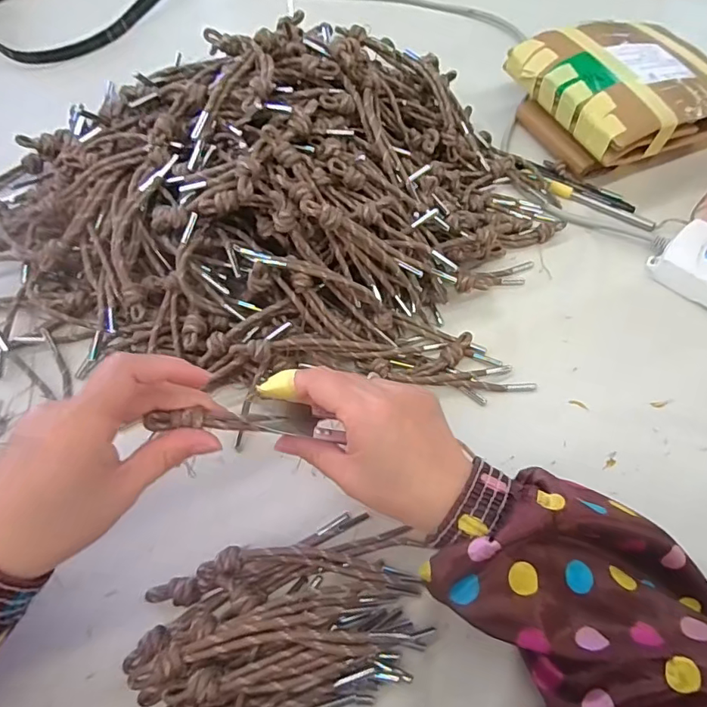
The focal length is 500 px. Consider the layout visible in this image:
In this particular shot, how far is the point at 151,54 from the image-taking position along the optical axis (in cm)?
68.0

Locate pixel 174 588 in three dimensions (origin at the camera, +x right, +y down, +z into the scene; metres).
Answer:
(-0.108, 0.146, 0.326)

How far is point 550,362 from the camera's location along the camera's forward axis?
1.342 feet

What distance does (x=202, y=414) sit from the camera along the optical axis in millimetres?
284

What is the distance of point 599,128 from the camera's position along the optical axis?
471 millimetres

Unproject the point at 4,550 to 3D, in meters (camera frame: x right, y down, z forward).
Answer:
(-0.151, 0.087, 0.243)

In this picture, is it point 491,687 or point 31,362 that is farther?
point 31,362

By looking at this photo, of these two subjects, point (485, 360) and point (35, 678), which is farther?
point (485, 360)

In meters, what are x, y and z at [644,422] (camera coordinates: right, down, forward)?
(0.232, 0.055, 0.373)

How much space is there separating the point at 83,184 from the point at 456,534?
0.402 metres

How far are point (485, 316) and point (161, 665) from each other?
1.096ft

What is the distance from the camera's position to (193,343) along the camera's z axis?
399mm

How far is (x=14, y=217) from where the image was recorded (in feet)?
1.623

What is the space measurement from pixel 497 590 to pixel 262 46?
1.447 ft

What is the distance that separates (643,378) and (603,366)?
34 millimetres

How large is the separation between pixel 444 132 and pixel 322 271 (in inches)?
8.50

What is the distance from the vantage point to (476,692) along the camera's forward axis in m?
0.291

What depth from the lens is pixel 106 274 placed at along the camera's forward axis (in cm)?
43.9

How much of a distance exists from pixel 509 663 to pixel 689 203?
1.583 ft

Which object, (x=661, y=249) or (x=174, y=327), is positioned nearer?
(x=174, y=327)

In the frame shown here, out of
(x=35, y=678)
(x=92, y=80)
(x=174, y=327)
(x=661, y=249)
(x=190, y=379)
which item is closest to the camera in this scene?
(x=190, y=379)

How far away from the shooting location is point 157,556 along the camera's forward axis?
356 millimetres

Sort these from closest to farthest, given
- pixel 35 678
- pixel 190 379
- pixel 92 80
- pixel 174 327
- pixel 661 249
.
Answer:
pixel 190 379, pixel 35 678, pixel 174 327, pixel 661 249, pixel 92 80
